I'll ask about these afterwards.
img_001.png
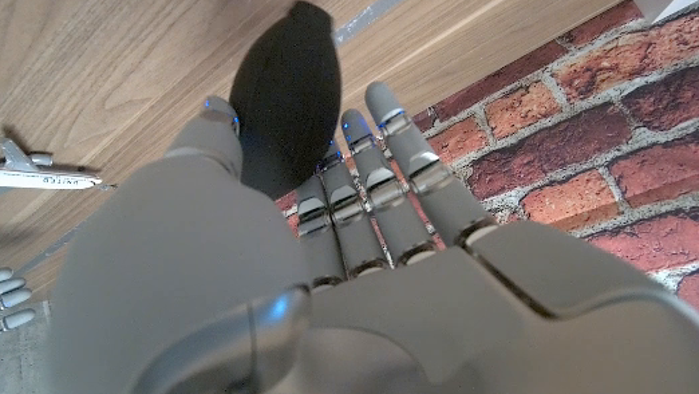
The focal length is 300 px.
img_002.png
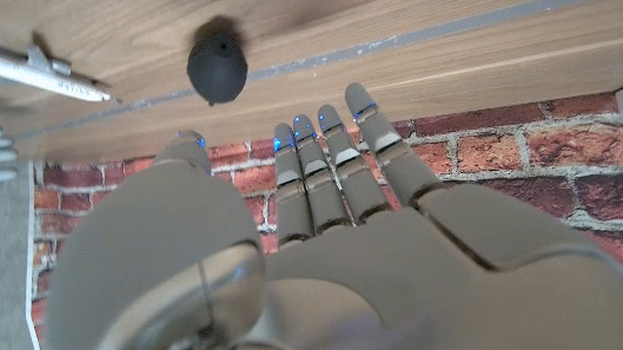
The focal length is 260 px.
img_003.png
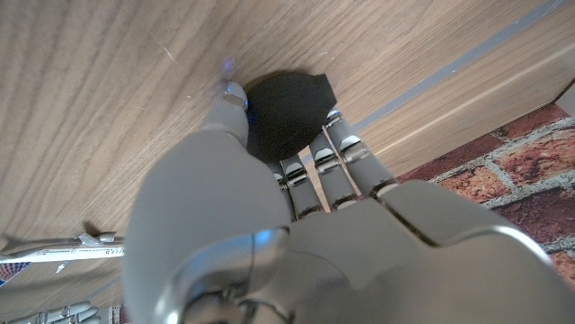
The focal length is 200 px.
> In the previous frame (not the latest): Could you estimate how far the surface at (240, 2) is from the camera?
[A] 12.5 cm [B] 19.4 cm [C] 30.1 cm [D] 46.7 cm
[B] 19.4 cm
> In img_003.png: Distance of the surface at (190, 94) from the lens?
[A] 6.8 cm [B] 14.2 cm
[B] 14.2 cm
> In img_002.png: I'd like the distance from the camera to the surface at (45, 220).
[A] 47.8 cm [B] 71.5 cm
[B] 71.5 cm
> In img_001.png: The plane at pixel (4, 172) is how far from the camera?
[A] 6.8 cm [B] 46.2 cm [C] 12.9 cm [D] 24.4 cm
[D] 24.4 cm
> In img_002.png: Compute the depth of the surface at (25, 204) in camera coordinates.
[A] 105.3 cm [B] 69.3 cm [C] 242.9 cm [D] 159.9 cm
[B] 69.3 cm
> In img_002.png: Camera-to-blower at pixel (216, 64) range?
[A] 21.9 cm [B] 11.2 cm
[A] 21.9 cm
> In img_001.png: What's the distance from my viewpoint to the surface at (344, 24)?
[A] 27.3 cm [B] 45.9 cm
[A] 27.3 cm
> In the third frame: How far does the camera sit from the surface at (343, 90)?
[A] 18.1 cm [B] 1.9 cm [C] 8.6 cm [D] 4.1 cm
[A] 18.1 cm
